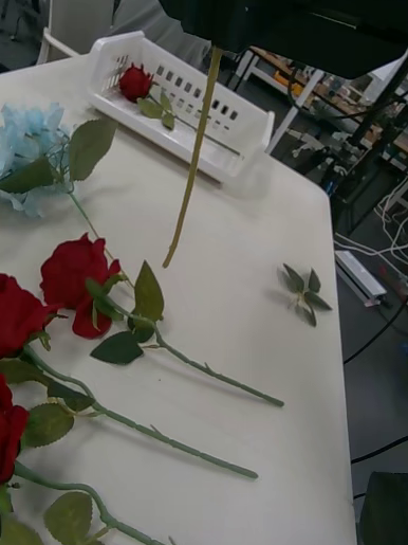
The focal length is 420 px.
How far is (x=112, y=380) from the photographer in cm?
39.8

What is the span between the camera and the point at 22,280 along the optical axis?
0.43 m

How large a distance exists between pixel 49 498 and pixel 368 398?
181.5 cm

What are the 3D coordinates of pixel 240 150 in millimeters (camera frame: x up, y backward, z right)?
(293, -1009, 87)

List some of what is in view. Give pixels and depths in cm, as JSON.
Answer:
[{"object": "red rose", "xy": [136, 79], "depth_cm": 87.2}]

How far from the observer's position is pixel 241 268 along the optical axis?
660 mm

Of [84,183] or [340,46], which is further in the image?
[84,183]

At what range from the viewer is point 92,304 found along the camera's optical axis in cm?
41.7

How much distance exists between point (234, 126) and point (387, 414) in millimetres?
1482

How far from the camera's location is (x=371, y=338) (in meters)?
2.25

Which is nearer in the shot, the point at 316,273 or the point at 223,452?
the point at 223,452

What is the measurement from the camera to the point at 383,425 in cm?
177.1

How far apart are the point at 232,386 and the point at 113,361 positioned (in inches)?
5.57

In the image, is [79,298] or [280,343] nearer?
[79,298]

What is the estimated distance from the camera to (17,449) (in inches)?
10.11

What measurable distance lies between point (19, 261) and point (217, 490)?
1.012 ft

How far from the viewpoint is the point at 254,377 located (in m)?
0.50

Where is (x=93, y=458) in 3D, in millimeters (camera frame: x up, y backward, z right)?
(-155, -335, -91)
